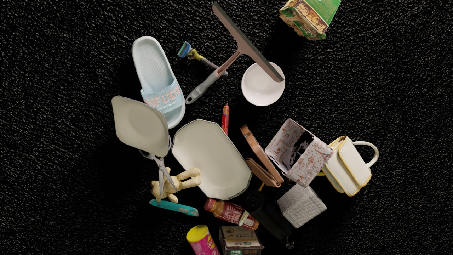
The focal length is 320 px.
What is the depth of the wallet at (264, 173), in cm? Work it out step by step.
Edge pixels: (244, 158), (278, 187)
Physical span across the line of sight ≈ 12.6 cm
Apparent span = √((278 - 244)² + (187 - 158)²) = 45 px
Distance = focal length · physical span / apparent span = 320 · 12.6 / 45 = 89.6 cm
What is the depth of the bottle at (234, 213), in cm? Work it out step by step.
Edge pixels: (205, 203), (259, 223)
Physical span across the line of sight ≈ 17.6 cm
Apparent span = √((259 - 205)² + (223 - 203)²) = 58 px
Distance = focal length · physical span / apparent span = 320 · 17.6 / 58 = 97.1 cm
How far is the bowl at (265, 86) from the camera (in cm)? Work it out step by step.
Edge pixels: (240, 83), (285, 83)
Physical span across the line of sight ≈ 12.0 cm
Apparent span = 285 - 240 = 45 px
Distance = focal length · physical span / apparent span = 320 · 12.0 / 45 = 85.3 cm
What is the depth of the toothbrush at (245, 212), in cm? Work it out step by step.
Edge pixels: (262, 182), (240, 226)
Physical span across the line of sight ≈ 14.6 cm
Apparent span = √((262 - 240)² + (226 - 182)²) = 49 px
Distance = focal length · physical span / apparent span = 320 · 14.6 / 49 = 95.3 cm
